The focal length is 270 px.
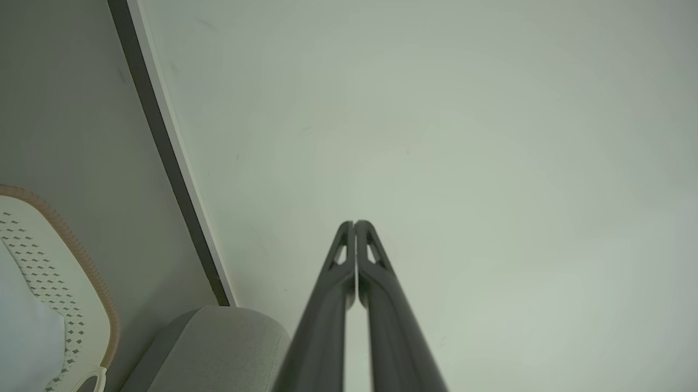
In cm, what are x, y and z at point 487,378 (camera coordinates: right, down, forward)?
(63.6, 78.5, 119.3)

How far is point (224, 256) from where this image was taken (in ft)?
2.792

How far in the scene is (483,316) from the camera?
0.958m

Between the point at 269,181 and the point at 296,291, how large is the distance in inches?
16.87

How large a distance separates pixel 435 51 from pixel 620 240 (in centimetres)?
77.3

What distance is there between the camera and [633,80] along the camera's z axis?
0.528 m

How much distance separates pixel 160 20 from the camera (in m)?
0.514

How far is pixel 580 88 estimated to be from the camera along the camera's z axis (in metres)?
0.545

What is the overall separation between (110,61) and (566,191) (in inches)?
42.92

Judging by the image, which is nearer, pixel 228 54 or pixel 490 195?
pixel 228 54

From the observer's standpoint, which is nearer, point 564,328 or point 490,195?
point 490,195

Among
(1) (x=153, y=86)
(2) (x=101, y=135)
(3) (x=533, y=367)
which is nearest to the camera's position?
(2) (x=101, y=135)

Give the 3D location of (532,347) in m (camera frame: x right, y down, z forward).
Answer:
(0.741, 0.566, 1.048)

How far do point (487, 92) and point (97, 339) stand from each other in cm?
81.1

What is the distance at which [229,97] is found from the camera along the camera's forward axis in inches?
23.31

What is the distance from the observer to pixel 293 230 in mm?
784

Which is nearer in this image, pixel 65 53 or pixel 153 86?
pixel 65 53

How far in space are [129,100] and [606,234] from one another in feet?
4.189

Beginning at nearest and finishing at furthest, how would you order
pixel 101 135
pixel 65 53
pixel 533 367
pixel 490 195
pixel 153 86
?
pixel 65 53, pixel 101 135, pixel 153 86, pixel 490 195, pixel 533 367

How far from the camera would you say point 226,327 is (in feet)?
2.042

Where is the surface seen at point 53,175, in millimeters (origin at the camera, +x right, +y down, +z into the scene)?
(-495, -56, 420)

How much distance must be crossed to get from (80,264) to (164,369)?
12.91 inches

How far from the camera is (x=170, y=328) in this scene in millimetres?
628
